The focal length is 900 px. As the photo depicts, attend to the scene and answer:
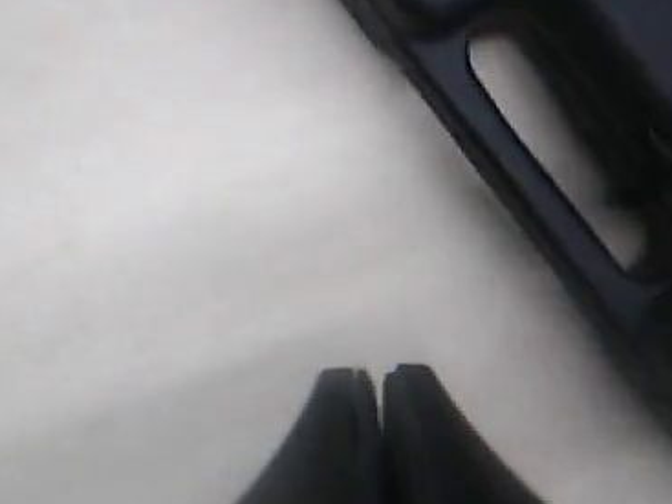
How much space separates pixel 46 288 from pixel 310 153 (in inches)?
3.67

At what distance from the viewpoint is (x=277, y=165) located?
0.964 feet

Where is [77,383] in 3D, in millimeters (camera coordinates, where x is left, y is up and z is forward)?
(81, -41, 290)

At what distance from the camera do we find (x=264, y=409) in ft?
0.96

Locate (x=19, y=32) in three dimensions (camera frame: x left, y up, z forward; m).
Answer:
(0.099, 0.069, 0.287)

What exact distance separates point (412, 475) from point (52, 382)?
0.22 meters

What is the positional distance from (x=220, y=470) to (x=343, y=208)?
0.305ft

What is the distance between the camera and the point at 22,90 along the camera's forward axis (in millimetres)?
287

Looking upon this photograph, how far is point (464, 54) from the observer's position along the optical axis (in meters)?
0.24

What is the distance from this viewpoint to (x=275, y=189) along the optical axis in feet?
0.96

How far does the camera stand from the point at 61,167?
28.8cm

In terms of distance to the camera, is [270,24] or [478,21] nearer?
[478,21]

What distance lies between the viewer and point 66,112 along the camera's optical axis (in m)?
0.29

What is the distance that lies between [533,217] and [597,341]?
7.6 centimetres

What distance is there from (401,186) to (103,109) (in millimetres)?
99

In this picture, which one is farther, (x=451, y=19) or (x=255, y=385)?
(x=255, y=385)

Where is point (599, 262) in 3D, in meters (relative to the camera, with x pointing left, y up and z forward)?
(-0.073, -0.003, 0.246)

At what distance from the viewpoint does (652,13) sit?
0.793 ft

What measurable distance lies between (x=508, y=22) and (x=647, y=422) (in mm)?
145

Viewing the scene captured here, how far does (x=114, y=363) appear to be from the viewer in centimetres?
29.0
